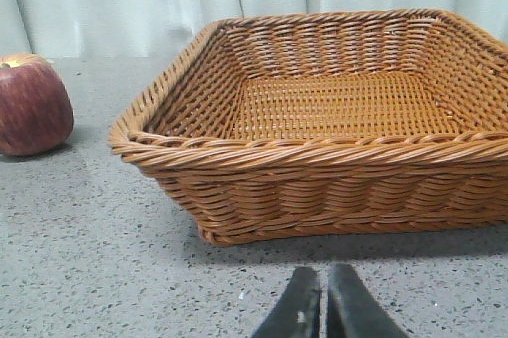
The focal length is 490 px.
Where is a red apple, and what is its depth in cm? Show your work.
Pixel: (32, 103)
Opposite edges: (37, 56), (37, 154)
Size in pixels = 154 - 56 = 98 px
True size: about 7.0 cm
Distance = focal length * true size / size in pixels = 490 * 7.0 / 98 = 35.0 cm
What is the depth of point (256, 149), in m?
0.204
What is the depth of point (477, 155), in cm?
20.8
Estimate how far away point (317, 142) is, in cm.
20.9
